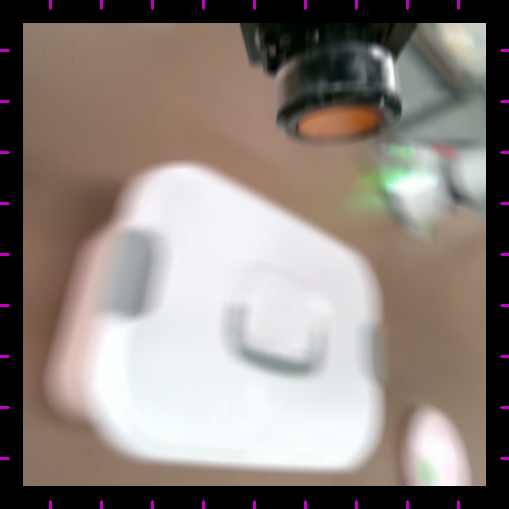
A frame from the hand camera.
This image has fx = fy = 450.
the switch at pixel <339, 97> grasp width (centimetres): 3.5
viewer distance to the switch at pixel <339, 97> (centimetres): 12.5
